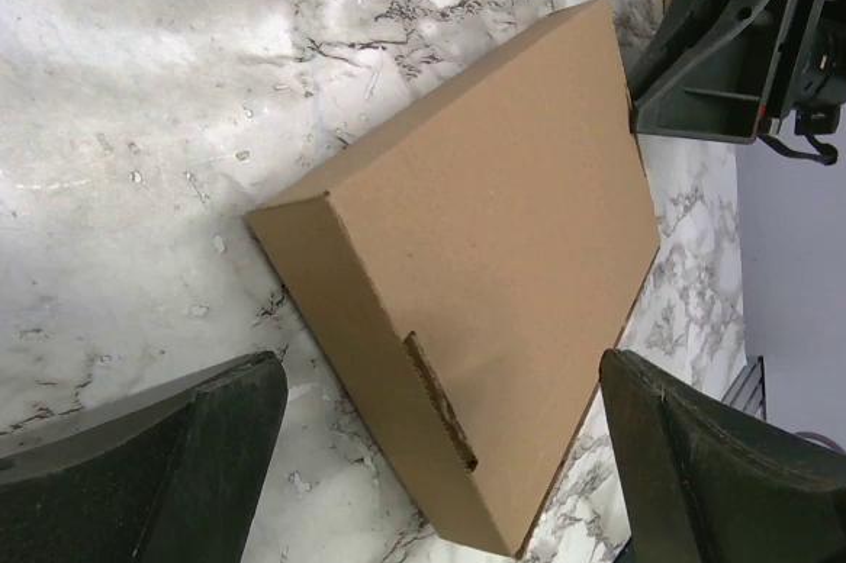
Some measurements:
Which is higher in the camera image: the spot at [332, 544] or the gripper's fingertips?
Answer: The gripper's fingertips.
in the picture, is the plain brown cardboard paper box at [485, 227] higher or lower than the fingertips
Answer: Higher.
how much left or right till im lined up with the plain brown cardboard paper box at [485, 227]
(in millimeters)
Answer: 12 millimeters right.
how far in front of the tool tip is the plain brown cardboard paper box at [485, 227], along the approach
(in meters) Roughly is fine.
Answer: About 0.04 meters.
